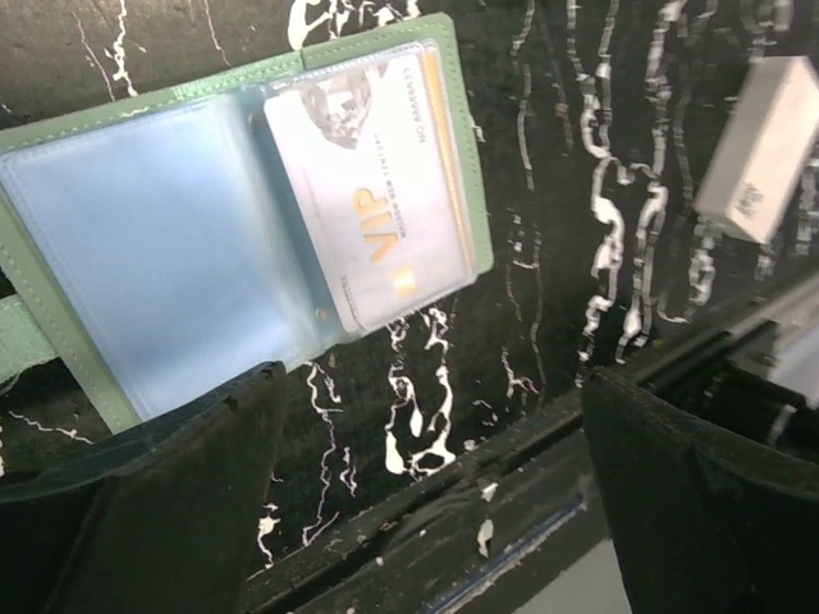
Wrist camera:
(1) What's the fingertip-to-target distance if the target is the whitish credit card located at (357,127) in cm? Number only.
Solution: 8.7
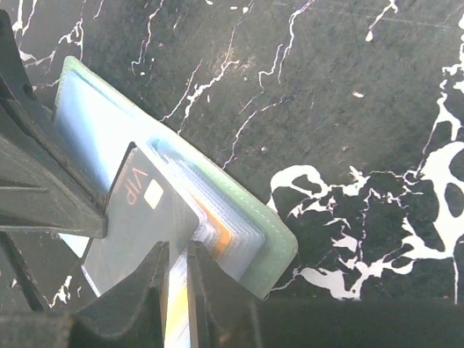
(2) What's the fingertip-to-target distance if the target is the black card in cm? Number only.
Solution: 2.5
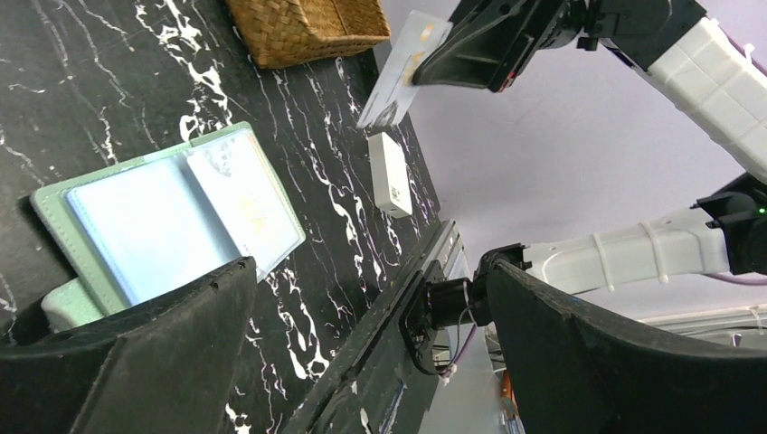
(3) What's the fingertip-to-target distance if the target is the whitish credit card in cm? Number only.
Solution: 18.7
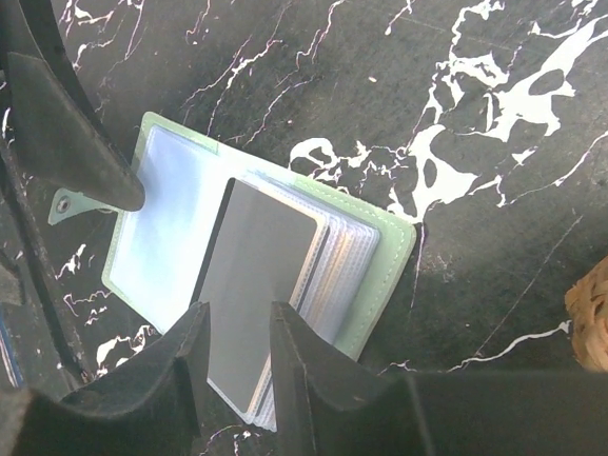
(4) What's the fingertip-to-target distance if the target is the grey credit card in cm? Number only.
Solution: 4.0
